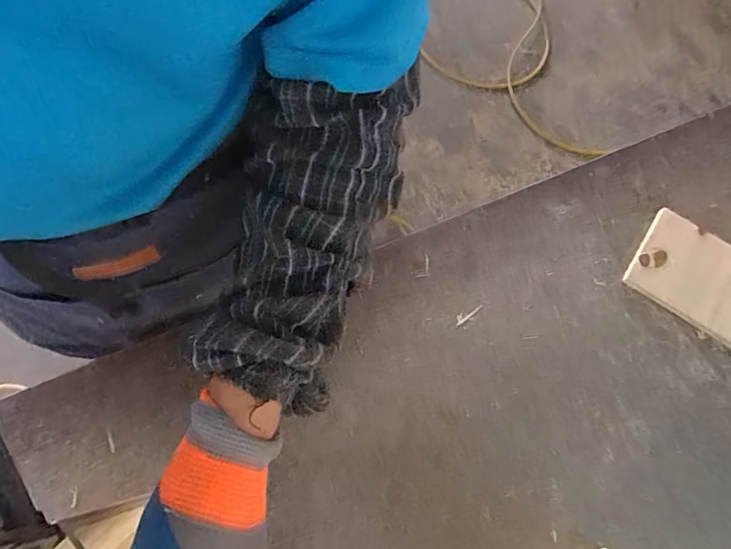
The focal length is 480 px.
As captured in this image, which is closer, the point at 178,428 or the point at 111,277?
the point at 111,277

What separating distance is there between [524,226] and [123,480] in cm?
51.1

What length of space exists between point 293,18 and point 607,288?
46.4cm

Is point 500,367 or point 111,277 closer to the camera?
point 111,277

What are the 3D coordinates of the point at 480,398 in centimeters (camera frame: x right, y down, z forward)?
(11.8, 12.9, 50.1)

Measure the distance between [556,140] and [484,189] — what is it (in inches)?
13.37

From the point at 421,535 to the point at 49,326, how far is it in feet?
1.418

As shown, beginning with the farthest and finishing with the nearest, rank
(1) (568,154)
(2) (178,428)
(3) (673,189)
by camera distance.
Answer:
(1) (568,154), (3) (673,189), (2) (178,428)

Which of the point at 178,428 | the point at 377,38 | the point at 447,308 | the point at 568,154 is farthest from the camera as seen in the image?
the point at 568,154

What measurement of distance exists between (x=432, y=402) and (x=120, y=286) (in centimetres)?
31.6

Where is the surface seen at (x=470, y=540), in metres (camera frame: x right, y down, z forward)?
(0.099, 0.253, 0.459)

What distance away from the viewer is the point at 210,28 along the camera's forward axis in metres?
0.231

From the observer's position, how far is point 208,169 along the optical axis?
1.137 ft

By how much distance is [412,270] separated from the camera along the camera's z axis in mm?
554

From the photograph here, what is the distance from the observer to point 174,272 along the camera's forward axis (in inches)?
15.69

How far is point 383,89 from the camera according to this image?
0.965 ft

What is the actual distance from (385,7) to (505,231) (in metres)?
0.363

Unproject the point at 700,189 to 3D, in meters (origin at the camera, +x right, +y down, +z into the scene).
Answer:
(0.425, -0.108, 0.626)

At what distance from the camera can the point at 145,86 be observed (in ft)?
0.791

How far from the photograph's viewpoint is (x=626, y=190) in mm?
624

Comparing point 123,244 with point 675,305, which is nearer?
point 123,244

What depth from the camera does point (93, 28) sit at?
203mm

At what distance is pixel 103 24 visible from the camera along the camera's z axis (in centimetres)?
20.3
